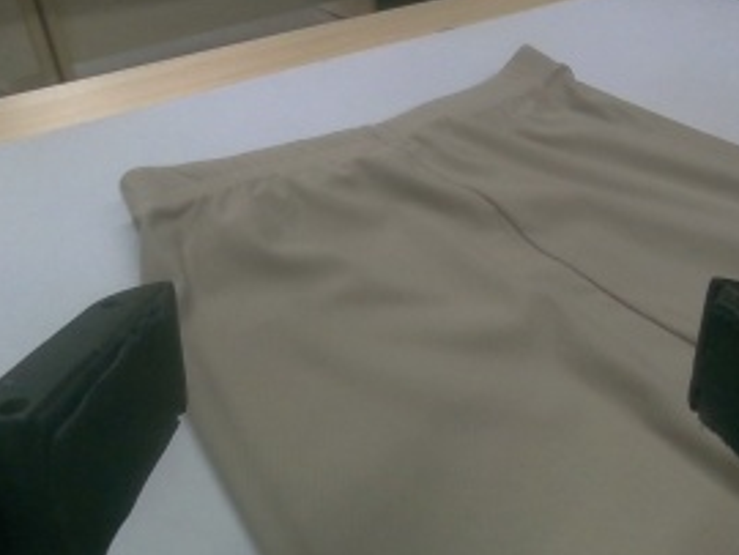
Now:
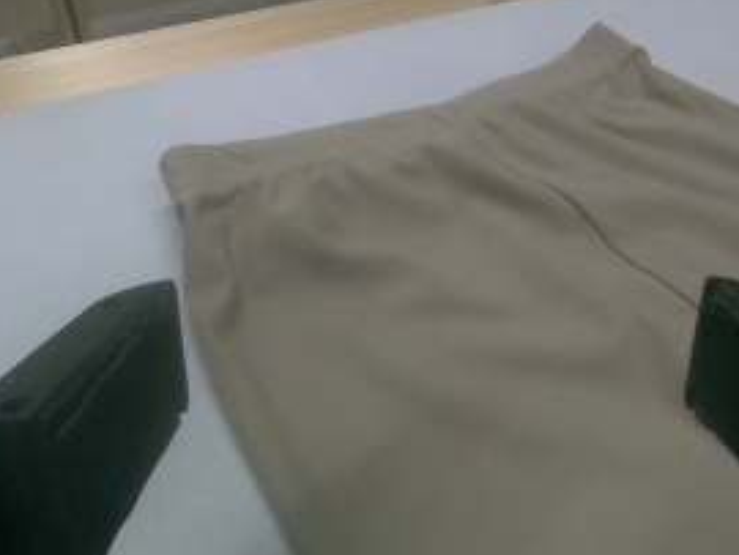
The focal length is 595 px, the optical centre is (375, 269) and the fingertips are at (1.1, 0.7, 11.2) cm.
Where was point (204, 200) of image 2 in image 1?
[158, 214]
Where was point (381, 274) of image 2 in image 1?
[319, 272]
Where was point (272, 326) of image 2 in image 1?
[223, 324]
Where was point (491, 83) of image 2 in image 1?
[428, 102]
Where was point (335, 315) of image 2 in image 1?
[276, 308]
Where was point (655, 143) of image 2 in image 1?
[575, 149]
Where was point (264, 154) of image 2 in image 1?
[214, 172]
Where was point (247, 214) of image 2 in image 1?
[198, 224]
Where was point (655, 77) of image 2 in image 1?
[578, 91]
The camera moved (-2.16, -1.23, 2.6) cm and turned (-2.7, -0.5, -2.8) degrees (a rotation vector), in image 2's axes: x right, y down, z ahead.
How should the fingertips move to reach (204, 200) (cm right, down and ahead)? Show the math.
Same point in image 1: (158, 214)
Lens distortion: small
Corrected for the turn = (158, 214) rotated by (2.7, 0.5, 2.8) degrees = (166, 175)
Shift in x = 166 - 204 = -38 px
Pixels from centre = 166 - 375 = -209 px
Depth = (focal length · move right - pixels from centre · move ahead) / shift = (595 · (-2.16) - (-209) · 2.6) / (-38) = (-1285.2 - (-543.4)) / (-38) = -741.8 / (-38) = 19.5 cm
Right of the camera = (x - centre x) · depth / focal length = (204 - 375) · 19.5 / 595 = -5.6 cm
Down from the camera = (y - centre y) · depth / focal length = (200 - 269) · 19.5 / 595 = -2.3 cm
From the fingertips = (right, down, depth) - fingertips = (-5.6, -2.3, 19.5) - (1.1, 0.7, 11.2) = (-6.7, -3.0, 8.3) cm
If I closed now, would that point be between the fingertips? no
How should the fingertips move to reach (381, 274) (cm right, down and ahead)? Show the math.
Same point in image 1: (319, 272)
Lens distortion: small
Corrected for the turn = (319, 272) rotated by (2.7, 0.5, 2.8) degrees = (325, 241)
Shift in x = 325 - 381 = -56 px
Pixels from centre = 325 - 375 = -50 px
Depth = (focal length · move right - pixels from centre · move ahead) / shift = (595 · (-2.16) - (-50) · 2.6) / (-56) = (-1285.2 - (-130)) / (-56) = -1155.2 / (-56) = 20.6 cm
Right of the camera = (x - centre x) · depth / focal length = (381 - 375) · 20.6 / 595 = 0.2 cm
Down from the camera = (y - centre y) · depth / focal length = (274 - 269) · 20.6 / 595 = 0.2 cm
From the fingertips = (right, down, depth) - fingertips = (0.2, 0.2, 20.6) - (1.1, 0.7, 11.2) = (-0.9, -0.5, 9.4) cm
If I closed now, would that point be between the fingertips? no
